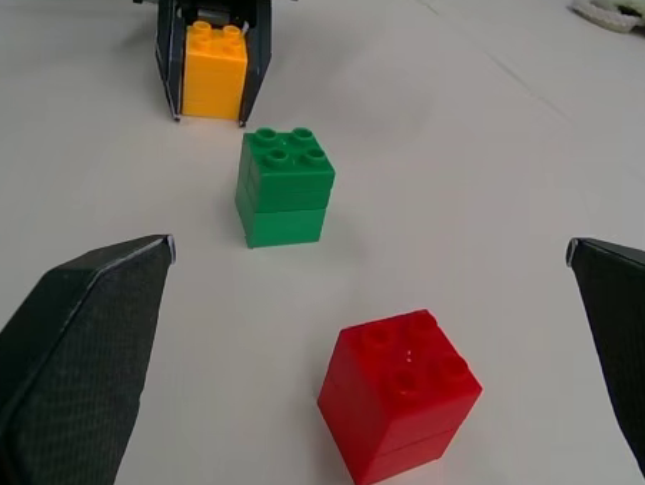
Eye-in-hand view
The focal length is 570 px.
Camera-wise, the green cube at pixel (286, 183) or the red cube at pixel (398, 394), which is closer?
The red cube.

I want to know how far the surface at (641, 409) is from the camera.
7.8 centimeters.

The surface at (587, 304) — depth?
9.7 centimeters.

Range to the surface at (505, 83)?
42.8 centimeters.

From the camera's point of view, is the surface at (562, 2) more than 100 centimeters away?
No.

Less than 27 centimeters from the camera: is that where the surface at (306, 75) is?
No.

